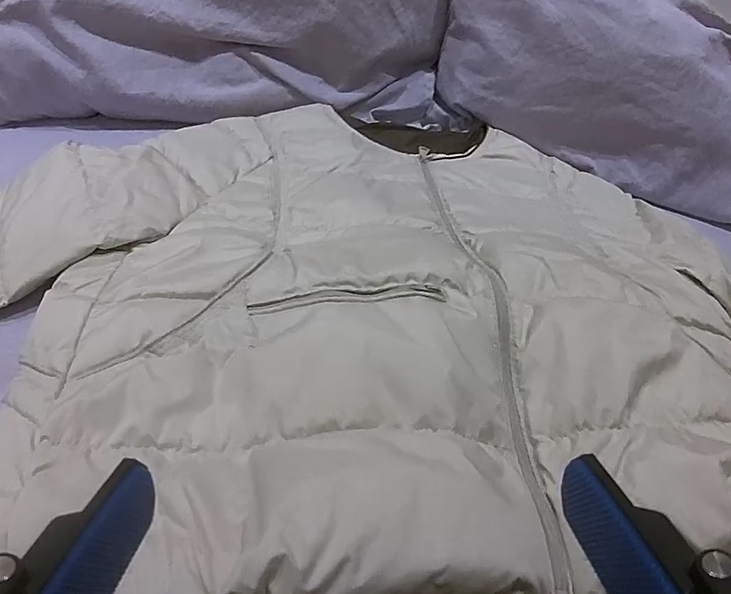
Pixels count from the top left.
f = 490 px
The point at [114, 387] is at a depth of 23 centimeters.
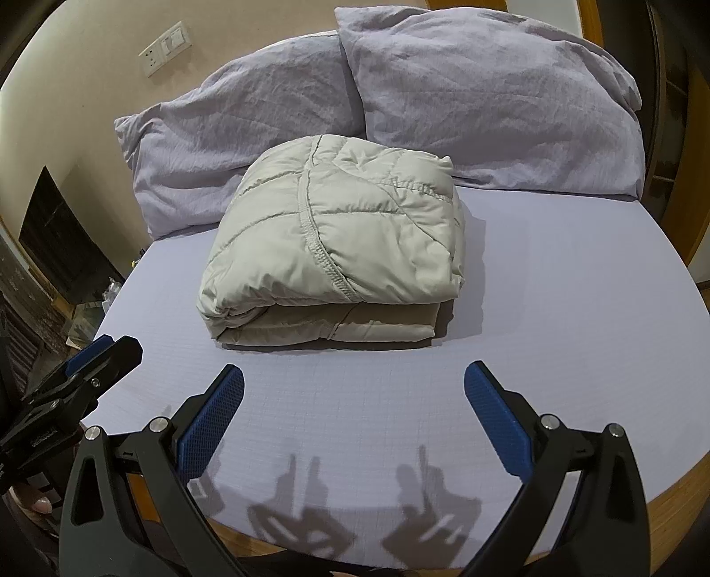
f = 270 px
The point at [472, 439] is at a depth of 15 centimeters.
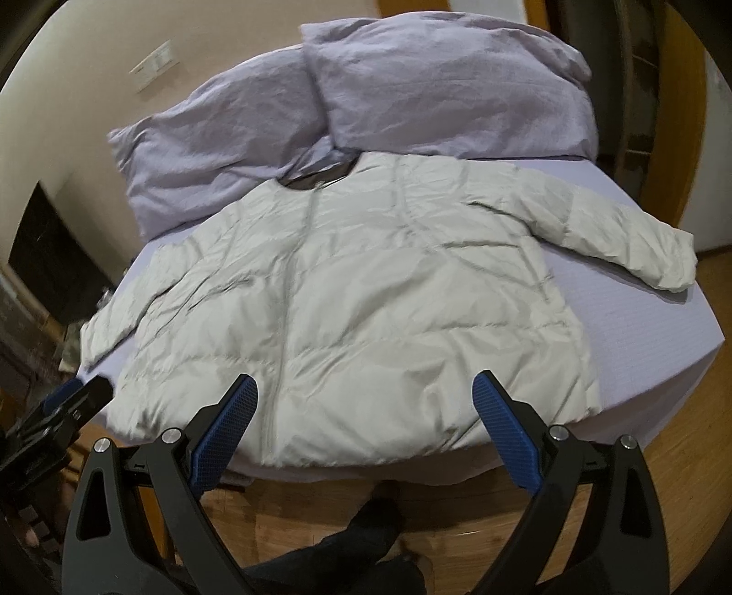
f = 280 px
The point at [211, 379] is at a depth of 22 centimeters.
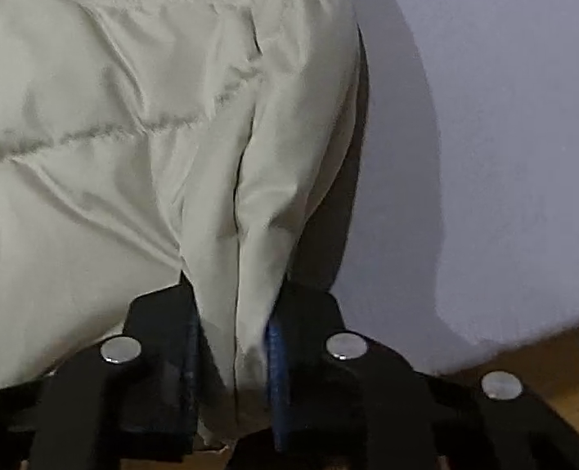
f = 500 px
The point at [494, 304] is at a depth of 13 centimeters.
